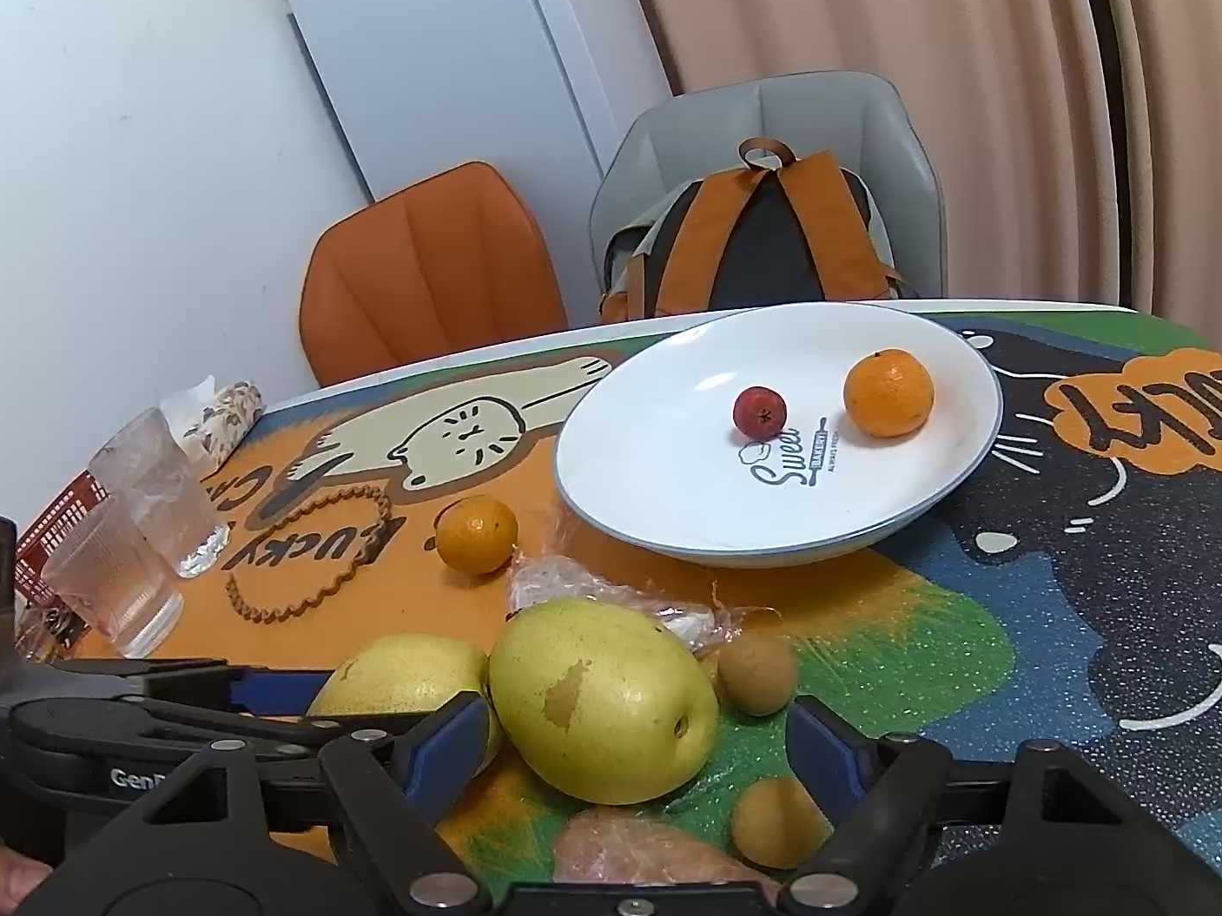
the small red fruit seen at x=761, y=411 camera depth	30.9 centimeters.
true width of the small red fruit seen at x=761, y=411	2.6 centimeters.
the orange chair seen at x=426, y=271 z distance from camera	106.4 centimeters.
